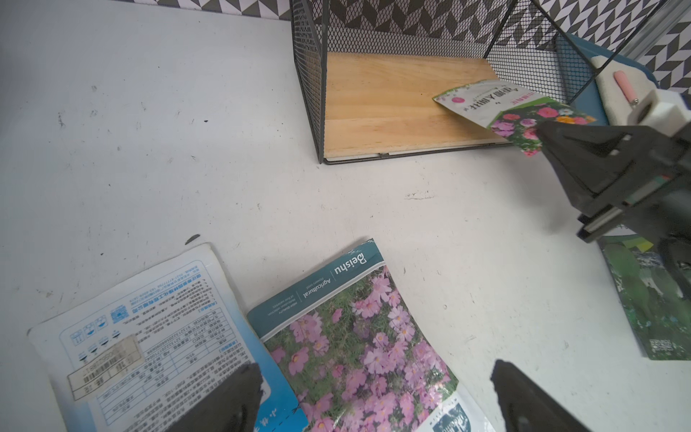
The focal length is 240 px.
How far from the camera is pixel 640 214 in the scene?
0.19m

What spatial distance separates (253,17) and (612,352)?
1.811ft

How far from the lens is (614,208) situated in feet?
0.66

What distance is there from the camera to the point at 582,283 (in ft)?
0.84

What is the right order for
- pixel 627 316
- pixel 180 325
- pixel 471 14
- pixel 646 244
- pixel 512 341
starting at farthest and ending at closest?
pixel 471 14 > pixel 646 244 > pixel 627 316 > pixel 512 341 > pixel 180 325

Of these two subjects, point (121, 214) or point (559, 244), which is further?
point (559, 244)

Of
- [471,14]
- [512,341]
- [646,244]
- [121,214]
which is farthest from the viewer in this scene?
[471,14]

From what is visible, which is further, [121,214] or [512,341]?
[512,341]

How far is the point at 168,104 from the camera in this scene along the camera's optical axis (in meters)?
0.24

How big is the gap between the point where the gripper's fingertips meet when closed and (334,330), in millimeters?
88

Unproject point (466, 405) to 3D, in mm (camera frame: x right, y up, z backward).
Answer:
(77, -123, -179)

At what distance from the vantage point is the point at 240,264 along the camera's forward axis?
0.19 meters

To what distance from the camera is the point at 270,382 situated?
16.2cm

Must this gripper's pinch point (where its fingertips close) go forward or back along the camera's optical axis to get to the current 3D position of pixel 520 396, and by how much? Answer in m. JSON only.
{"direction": "back", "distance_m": 0.023}

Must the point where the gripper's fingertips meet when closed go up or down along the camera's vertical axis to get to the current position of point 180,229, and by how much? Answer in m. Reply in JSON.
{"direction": "up", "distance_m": 0.050}

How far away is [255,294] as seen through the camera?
18.5cm

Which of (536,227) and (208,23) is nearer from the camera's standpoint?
(536,227)

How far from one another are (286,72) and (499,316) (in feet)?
1.12

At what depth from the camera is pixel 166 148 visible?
22.0 centimetres

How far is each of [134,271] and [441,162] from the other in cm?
30.1

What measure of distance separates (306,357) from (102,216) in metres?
0.19

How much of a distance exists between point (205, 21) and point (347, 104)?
20.9 cm

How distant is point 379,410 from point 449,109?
0.32 metres

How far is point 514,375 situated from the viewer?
0.261ft

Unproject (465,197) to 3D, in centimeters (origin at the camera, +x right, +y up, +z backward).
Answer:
(11.6, 3.2, -27.2)

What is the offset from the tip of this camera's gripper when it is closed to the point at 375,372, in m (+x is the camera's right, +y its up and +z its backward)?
(0.009, -0.046, -0.078)

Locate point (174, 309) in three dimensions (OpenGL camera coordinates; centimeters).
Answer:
(-13.1, -5.3, -16.8)
